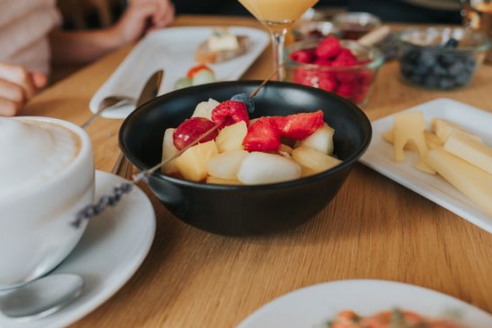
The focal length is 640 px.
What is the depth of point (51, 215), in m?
0.320
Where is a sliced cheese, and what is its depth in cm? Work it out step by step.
Location: (410, 133)
Edges: (404, 113), (420, 170)
Apparent span = sqrt((420 - 404)**2 + (170 - 113)**2) = 59 px
Actual span ~ 4.1 cm
Distance = focal length * actual span / apparent span = 640 * 4.1 / 59 = 44.5 cm
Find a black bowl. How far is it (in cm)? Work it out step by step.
Location: (256, 196)
Edges: (131, 161), (366, 148)
Apparent span = sqrt((366 - 131)**2 + (161 - 148)**2) = 235 px
Actual span ~ 13.3 cm
Distance = focal length * actual span / apparent span = 640 * 13.3 / 235 = 36.2 cm
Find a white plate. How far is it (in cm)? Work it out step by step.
Location: (172, 62)
Edges: (91, 100), (266, 34)
Apparent span = sqrt((266 - 91)**2 + (100 - 34)**2) = 187 px
Actual span ~ 19.9 cm
Distance = focal length * actual span / apparent span = 640 * 19.9 / 187 = 68.1 cm
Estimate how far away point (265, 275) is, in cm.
36.0
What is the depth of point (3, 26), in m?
0.694
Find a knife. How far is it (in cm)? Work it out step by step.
Location: (140, 101)
Edges: (119, 174), (157, 70)
Apparent span = sqrt((157 - 119)**2 + (174 - 70)**2) = 111 px
Actual span ~ 8.9 cm
Distance = focal length * actual span / apparent span = 640 * 8.9 / 111 = 51.3 cm
